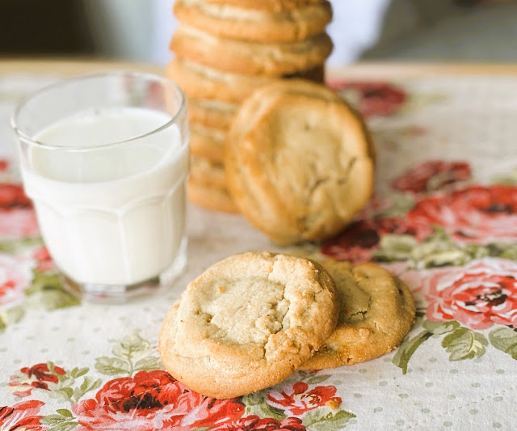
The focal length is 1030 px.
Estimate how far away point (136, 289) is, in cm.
48.0
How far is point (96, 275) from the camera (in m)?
0.47
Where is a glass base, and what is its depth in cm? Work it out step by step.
Position in the image: (128, 289)
Edges: (72, 293), (183, 268)
Apparent size = √((183 - 72)² + (293 - 268)²) = 114 px
Physical size ≈ 5.3 cm
Distance = focal length · physical size / apparent size = 1030 · 5.3 / 114 = 47.9 cm
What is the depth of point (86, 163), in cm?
44.2
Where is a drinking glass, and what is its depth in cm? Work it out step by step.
Position in the image: (108, 179)
Edges: (94, 74), (126, 297)
Apparent size = √((126 - 94)² + (297 - 74)²) = 225 px
Physical size ≈ 10.3 cm
Distance = focal length · physical size / apparent size = 1030 · 10.3 / 225 = 47.2 cm
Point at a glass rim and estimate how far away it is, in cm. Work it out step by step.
Position in the image: (90, 77)
Edges: (10, 122), (183, 95)
Apparent size = √((183 - 10)² + (122 - 95)²) = 175 px
Physical size ≈ 8.0 cm
Distance = focal length · physical size / apparent size = 1030 · 8.0 / 175 = 47.1 cm
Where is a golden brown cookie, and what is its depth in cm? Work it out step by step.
Position in the image: (248, 323)
Edges: (166, 365), (332, 281)
Apparent size = √((332 - 166)² + (365 - 281)²) = 186 px
Physical size ≈ 7.4 cm
Distance = focal length · physical size / apparent size = 1030 · 7.4 / 186 = 41.0 cm
